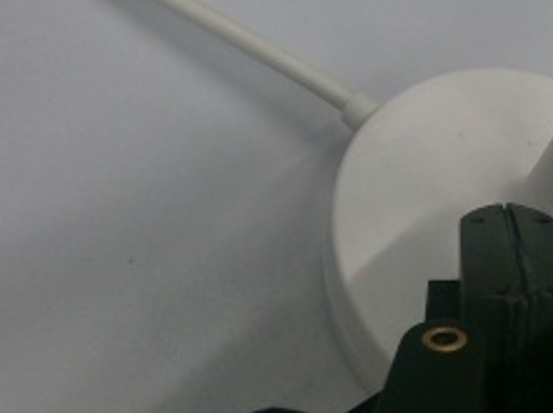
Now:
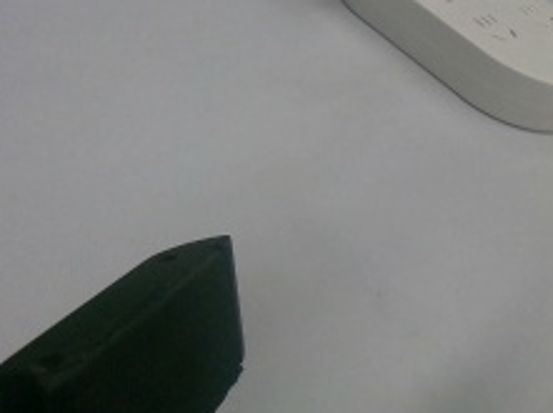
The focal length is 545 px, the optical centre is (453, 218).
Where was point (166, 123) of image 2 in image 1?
out of view
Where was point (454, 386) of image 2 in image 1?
out of view
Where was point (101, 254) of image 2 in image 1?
out of view
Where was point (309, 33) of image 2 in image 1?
out of view
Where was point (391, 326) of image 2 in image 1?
out of view
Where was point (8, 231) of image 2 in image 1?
out of view
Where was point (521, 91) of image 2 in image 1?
out of view
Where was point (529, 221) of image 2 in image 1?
out of view
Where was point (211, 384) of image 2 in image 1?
on the gripper
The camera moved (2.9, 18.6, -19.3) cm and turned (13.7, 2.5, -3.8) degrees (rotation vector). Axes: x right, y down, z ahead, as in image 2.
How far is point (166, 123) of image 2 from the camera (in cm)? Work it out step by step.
Match in image 1: out of view, so can't triangulate
Depth by eye ≈ 21.1 cm
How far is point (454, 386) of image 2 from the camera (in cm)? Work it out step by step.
Match in image 1: out of view, so can't triangulate
Depth by eye ≈ 17.8 cm
